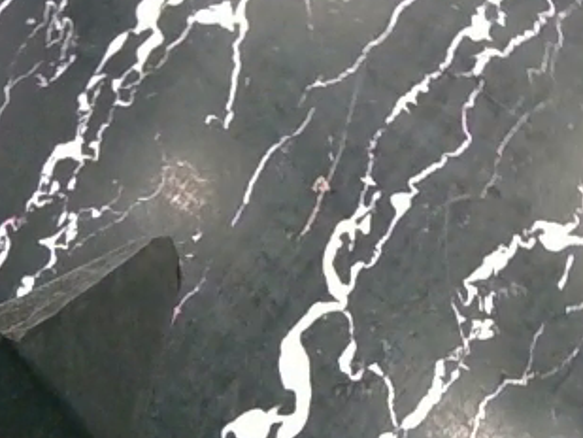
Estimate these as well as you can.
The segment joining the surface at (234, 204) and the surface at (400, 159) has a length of 2.7 in.
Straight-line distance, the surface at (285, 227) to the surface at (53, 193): 4.3 in.
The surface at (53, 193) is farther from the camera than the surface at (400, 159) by 2.6 in.
